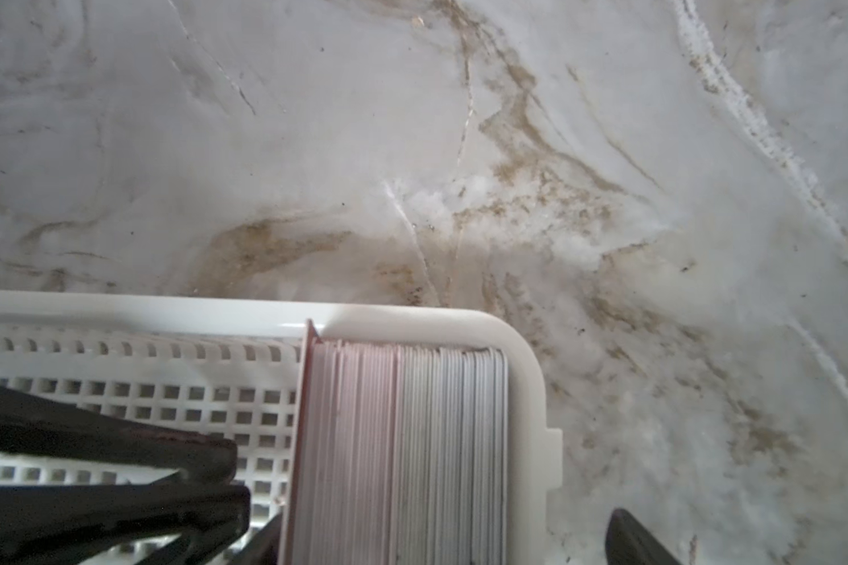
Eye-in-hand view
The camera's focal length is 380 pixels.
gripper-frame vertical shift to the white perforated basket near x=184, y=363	Up: 0.9 cm.
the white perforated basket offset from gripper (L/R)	Left: 10.1 cm.
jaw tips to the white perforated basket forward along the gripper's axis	5.7 cm.
